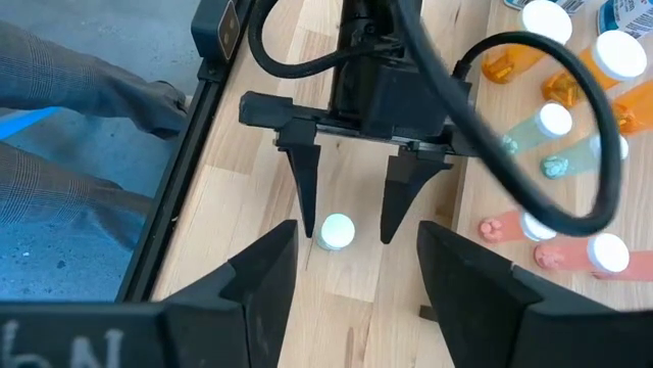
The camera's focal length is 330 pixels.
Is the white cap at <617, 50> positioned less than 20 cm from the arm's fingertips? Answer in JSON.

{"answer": false}

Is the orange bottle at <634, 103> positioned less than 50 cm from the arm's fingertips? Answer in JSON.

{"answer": true}

